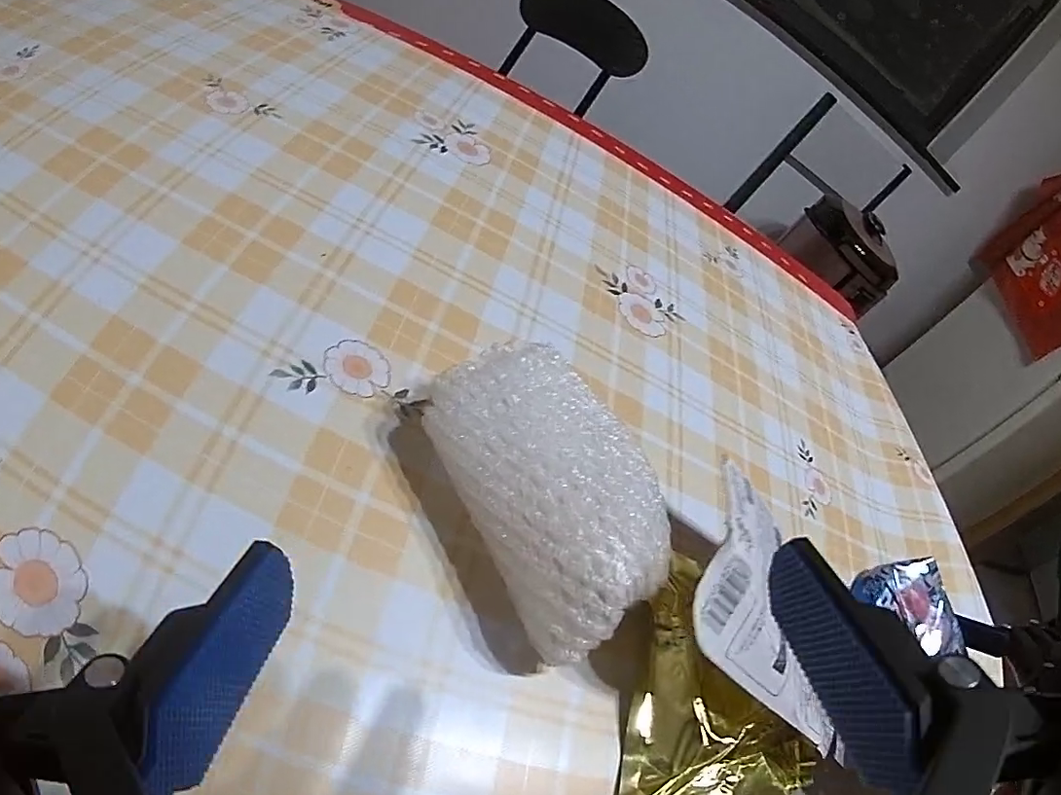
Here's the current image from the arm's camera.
Is the bubble-wrap roll more than 0.043 metres wide, edge to edge?
=> yes
